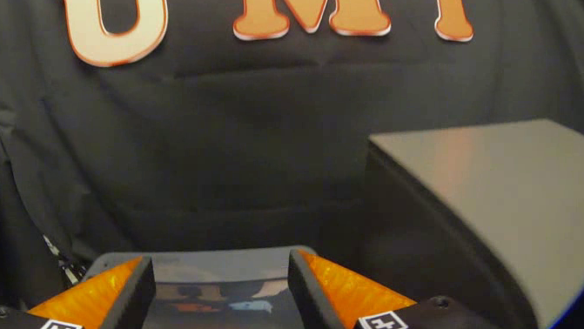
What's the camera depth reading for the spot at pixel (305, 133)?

463 millimeters

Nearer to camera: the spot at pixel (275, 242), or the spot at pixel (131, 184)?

The spot at pixel (131, 184)

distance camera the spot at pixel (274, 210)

507 millimeters

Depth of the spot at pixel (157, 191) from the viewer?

458 millimeters

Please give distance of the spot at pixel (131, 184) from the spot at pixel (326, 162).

351 millimeters

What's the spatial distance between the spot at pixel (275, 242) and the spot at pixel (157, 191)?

251 millimeters

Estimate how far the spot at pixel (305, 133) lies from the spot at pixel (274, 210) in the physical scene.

168 millimeters

